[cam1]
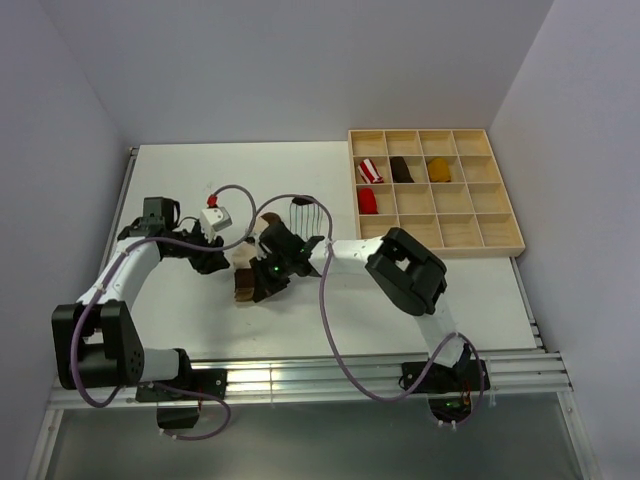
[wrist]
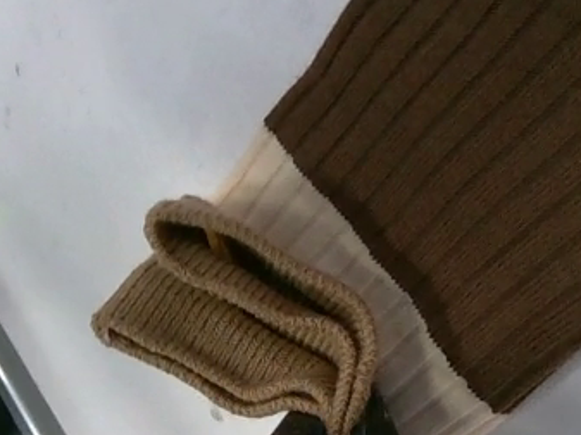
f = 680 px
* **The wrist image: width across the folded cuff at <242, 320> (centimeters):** 3.2
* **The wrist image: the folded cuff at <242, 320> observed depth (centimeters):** 13.1
